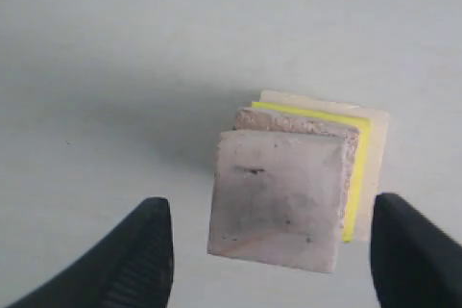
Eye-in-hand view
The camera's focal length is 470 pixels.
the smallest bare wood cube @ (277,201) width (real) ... 39 mm.
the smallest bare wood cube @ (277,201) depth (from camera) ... 143 mm.
